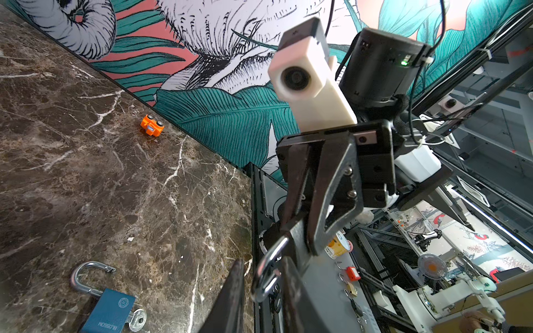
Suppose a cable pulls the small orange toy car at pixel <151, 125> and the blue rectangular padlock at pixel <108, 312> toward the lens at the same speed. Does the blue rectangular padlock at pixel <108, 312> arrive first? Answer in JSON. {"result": "yes"}
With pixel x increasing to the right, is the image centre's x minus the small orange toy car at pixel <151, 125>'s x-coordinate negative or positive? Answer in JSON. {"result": "positive"}
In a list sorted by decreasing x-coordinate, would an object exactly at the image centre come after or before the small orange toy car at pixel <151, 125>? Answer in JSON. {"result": "before"}
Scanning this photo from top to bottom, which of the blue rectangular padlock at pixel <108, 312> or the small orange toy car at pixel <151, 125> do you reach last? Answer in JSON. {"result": "the blue rectangular padlock"}
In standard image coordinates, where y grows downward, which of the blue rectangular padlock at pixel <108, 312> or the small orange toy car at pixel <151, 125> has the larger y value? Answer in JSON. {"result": "the blue rectangular padlock"}
